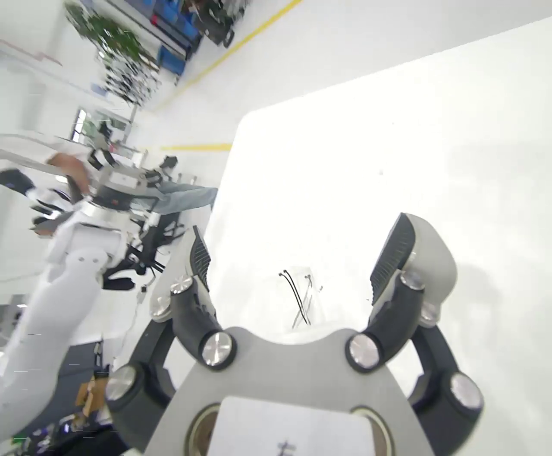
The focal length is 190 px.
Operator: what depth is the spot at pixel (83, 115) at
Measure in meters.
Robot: approximately 4.63m
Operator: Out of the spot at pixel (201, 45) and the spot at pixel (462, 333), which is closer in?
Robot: the spot at pixel (462, 333)
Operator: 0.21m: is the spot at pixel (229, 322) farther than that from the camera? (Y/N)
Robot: Y
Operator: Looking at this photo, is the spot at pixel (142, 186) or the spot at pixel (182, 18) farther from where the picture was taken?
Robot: the spot at pixel (182, 18)
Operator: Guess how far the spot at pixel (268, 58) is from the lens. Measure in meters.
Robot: approximately 2.04m
